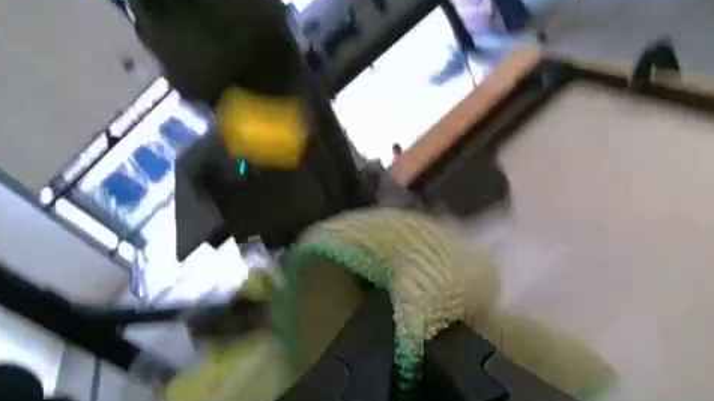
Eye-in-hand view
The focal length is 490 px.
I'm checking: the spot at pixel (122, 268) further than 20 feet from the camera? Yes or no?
no
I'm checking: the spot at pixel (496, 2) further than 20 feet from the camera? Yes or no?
no
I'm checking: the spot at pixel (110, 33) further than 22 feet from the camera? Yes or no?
no
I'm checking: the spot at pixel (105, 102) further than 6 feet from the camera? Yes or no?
yes
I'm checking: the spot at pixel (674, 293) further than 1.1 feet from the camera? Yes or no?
yes
